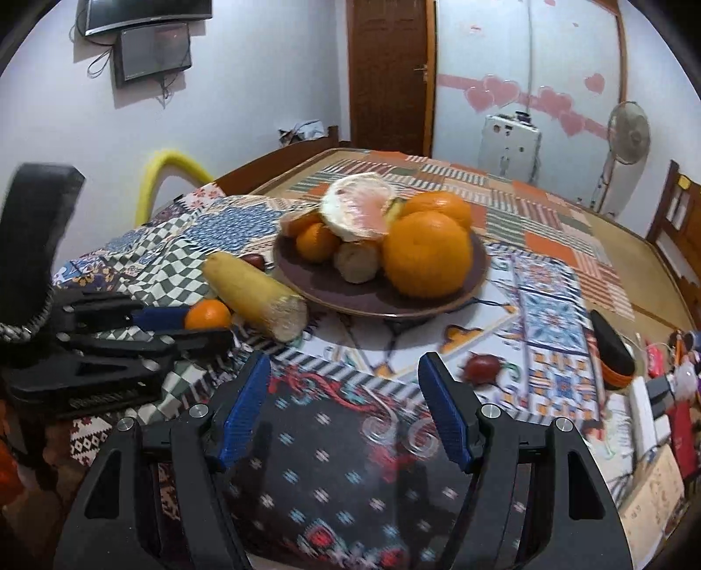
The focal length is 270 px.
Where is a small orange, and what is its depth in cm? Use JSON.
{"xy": [317, 244], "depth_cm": 21.5}
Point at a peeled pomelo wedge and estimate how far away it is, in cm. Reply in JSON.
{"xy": [354, 206], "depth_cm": 19.9}
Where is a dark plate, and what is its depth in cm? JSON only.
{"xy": [320, 283], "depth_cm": 21.0}
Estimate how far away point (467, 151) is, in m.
1.679
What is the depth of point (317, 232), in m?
0.216
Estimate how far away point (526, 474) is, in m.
0.101
